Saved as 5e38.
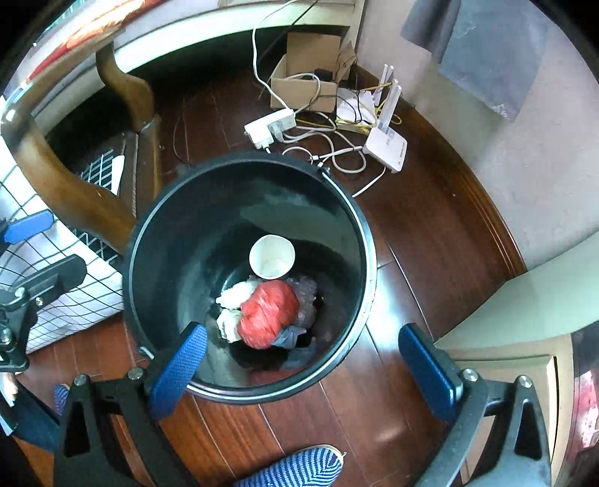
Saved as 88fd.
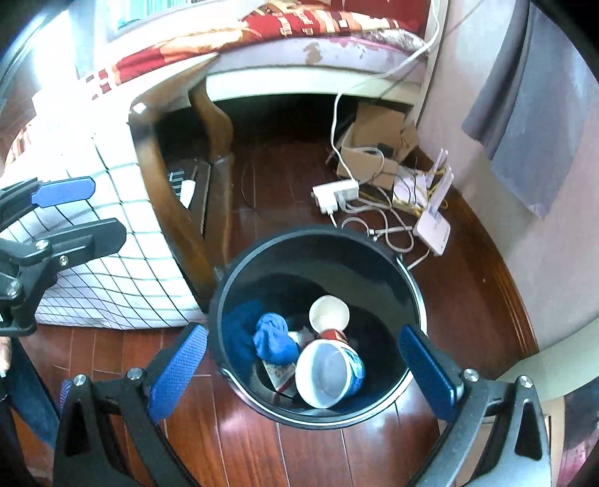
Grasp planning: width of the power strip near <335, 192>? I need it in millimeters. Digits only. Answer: 80
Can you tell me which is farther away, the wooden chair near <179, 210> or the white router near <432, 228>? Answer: white router
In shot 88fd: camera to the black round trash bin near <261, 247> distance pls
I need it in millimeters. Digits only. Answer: 280
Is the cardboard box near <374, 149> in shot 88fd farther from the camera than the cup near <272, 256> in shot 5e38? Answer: Yes
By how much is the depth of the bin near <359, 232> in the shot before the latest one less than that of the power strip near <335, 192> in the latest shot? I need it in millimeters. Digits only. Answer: 429
